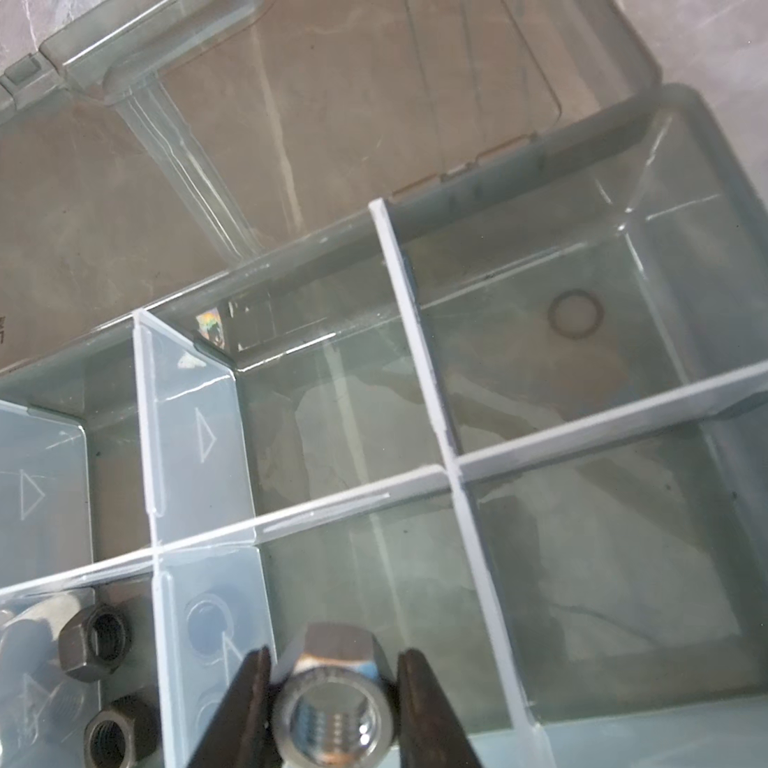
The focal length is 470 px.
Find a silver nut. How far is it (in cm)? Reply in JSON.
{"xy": [332, 717], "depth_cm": 8.5}
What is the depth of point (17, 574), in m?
0.15
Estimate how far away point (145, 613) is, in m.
0.17
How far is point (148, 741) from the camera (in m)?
0.16
